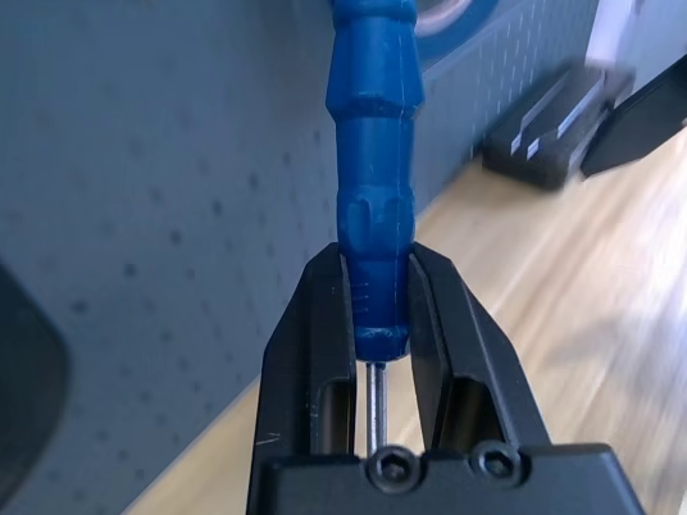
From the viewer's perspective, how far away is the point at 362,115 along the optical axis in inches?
4.67

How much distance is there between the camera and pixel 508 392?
82 millimetres

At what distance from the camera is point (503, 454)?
0.062m

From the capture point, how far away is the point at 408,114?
11.9 centimetres

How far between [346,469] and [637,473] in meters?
0.278

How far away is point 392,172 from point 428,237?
0.304 meters

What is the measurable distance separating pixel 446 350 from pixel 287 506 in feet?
0.138

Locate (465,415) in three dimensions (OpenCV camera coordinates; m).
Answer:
(0.021, 0.027, 0.087)

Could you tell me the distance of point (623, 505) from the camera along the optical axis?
0.055 metres

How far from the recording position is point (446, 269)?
0.112 meters

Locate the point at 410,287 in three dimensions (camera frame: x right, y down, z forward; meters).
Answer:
(0.016, 0.007, 0.118)

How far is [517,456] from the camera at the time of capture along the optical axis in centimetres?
6.1

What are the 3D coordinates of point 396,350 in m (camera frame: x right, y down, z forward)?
(0.013, 0.022, 0.121)

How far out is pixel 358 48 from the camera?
0.382 ft

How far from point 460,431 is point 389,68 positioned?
0.080 meters

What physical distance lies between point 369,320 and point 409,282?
0.52 inches

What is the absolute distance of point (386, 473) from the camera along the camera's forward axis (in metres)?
0.062
